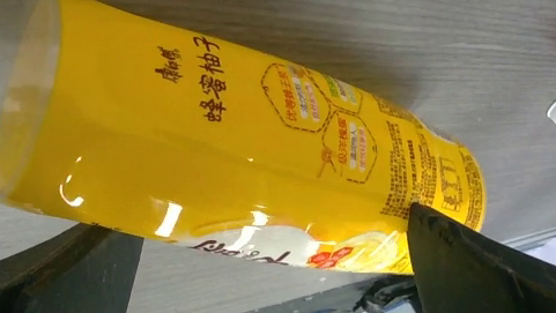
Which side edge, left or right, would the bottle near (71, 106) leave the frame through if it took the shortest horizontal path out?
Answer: left
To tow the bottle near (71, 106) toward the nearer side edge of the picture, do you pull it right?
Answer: no
